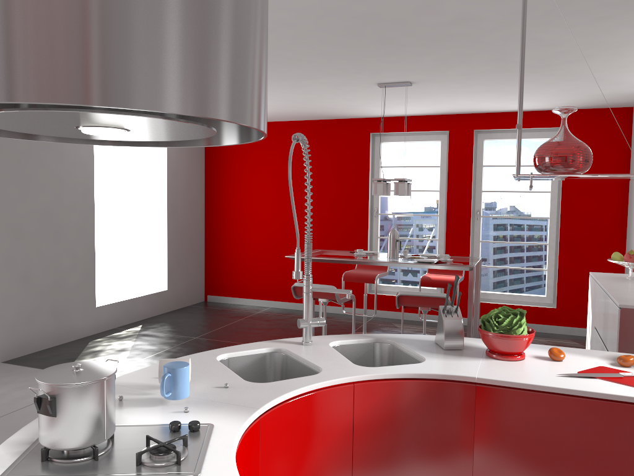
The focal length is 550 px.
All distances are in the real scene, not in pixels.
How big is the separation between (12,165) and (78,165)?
795 millimetres

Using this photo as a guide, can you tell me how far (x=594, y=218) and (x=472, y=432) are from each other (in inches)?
198

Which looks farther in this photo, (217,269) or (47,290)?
(217,269)

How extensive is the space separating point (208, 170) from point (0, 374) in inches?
163

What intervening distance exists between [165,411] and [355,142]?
19.4ft

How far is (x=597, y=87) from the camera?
5088mm

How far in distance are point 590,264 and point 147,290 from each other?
18.0ft

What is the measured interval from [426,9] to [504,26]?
1.98 ft

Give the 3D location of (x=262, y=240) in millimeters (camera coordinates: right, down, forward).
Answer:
(-767, 39, 7774)

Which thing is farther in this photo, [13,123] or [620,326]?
[620,326]

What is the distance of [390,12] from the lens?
3138 mm

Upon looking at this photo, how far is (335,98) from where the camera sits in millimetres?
5804

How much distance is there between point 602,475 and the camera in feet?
6.22

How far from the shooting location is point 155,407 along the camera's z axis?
169 centimetres

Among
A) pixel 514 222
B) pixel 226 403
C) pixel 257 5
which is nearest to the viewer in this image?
pixel 257 5

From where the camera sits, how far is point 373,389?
205 centimetres

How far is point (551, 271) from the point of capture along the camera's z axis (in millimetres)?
6546

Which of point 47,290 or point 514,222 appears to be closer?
point 47,290

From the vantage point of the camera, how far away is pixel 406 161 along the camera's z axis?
710 cm

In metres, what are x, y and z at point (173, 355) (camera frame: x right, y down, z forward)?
(-1.39, 1.14, 5.33)

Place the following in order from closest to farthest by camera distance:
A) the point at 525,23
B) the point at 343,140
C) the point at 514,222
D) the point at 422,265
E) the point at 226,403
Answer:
the point at 226,403 < the point at 525,23 < the point at 422,265 < the point at 514,222 < the point at 343,140

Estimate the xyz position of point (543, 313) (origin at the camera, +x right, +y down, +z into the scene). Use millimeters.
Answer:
(2688, 891, 6504)

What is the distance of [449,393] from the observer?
6.75 feet
